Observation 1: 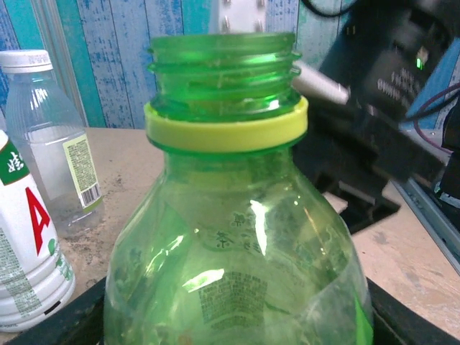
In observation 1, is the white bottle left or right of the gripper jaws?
left

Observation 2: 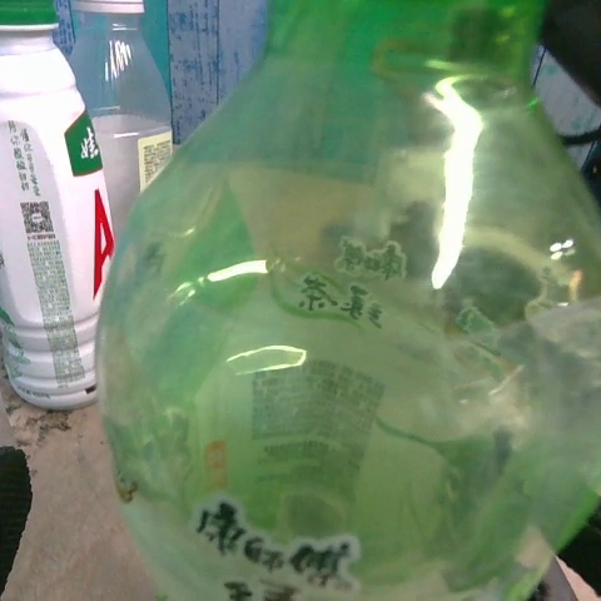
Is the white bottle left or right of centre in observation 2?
left

